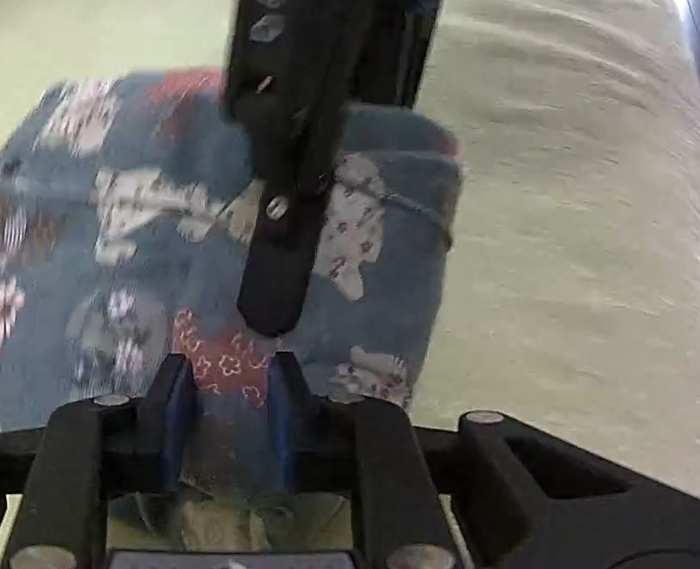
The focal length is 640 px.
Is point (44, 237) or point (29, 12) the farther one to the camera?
point (29, 12)

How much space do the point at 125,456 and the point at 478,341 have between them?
147mm

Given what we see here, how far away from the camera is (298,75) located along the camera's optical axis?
0.133 m

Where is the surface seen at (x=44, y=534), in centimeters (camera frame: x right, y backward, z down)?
(-3.4, -6.4, 3.0)

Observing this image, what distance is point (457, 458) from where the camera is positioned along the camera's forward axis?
0.100 meters

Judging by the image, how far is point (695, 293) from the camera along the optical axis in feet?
0.729

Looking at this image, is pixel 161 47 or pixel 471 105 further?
pixel 161 47

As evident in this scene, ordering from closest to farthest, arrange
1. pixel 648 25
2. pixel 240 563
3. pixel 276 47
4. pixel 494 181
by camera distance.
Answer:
pixel 240 563
pixel 276 47
pixel 494 181
pixel 648 25

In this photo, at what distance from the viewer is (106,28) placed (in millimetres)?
389

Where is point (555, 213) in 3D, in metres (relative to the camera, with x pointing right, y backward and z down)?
(0.081, -0.244, -0.026)

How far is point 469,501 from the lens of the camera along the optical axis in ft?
0.311

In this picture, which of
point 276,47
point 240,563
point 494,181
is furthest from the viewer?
point 494,181

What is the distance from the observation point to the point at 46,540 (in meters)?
0.063

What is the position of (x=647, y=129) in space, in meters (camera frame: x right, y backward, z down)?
(0.139, -0.267, -0.067)

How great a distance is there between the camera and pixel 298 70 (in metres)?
0.132

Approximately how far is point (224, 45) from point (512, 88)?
166mm

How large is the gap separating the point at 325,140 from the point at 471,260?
0.104 metres

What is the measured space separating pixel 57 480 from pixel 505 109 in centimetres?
25.3

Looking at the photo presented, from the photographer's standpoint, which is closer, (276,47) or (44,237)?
(276,47)

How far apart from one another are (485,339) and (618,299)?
5.2 centimetres

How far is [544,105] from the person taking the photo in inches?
10.90

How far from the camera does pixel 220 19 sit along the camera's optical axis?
0.365 m
